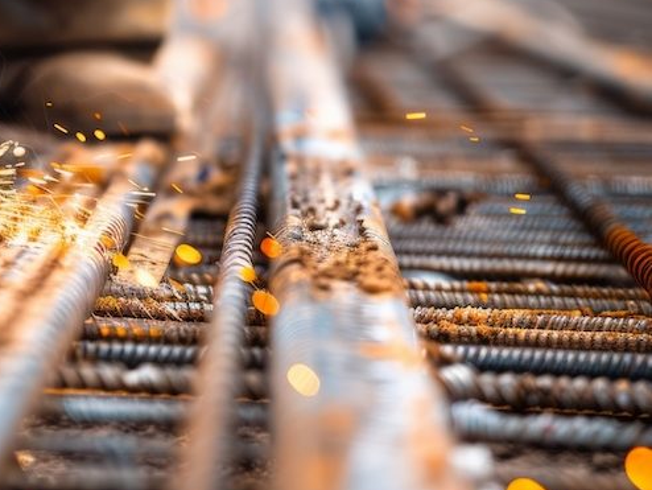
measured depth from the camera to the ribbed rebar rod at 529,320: 88.7 cm.
